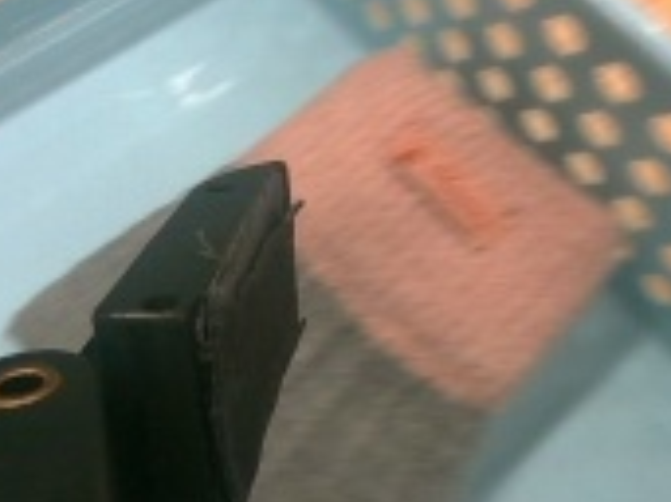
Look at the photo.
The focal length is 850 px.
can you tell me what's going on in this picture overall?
a soft pink and grey fabric item is lying on a pale blue surface, with a dark gripper part in front of it. there's also a dark area with rows of orange-ish spots behind it. the shot is pretty blurry.

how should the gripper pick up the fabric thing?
pinch a fold of it gently and lift slowly so it doesn't snag or stretch.

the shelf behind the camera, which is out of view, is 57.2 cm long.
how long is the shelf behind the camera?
57.2 cm

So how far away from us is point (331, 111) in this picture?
8.1 inches

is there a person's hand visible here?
no, there's no hand in view.

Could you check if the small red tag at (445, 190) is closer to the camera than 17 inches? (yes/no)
yes

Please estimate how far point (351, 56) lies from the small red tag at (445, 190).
3.1 inches

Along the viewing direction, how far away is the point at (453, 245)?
7.4 inches

